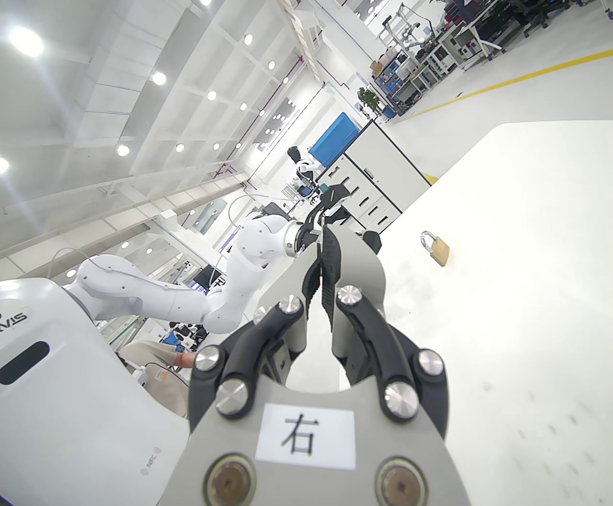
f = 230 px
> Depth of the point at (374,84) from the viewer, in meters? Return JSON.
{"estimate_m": 5.227}
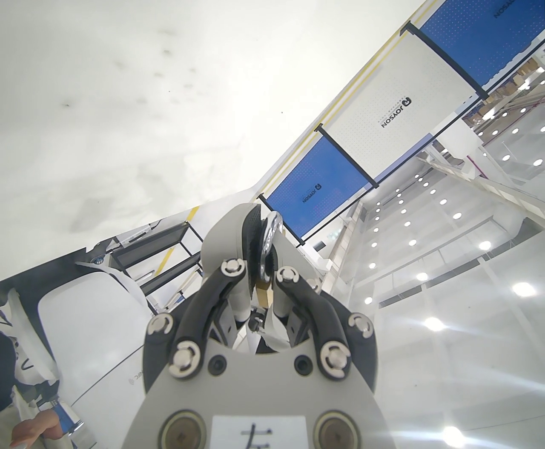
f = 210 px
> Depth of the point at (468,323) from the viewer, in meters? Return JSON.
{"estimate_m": 6.352}
